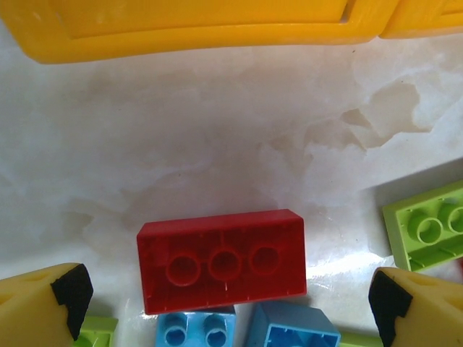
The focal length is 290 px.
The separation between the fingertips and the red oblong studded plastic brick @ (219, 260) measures 0.019 m.
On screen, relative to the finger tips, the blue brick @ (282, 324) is lower.
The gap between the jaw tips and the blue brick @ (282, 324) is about 0.040 m.
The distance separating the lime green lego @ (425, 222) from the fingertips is 0.102 m.
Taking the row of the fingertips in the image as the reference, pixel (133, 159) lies above it.
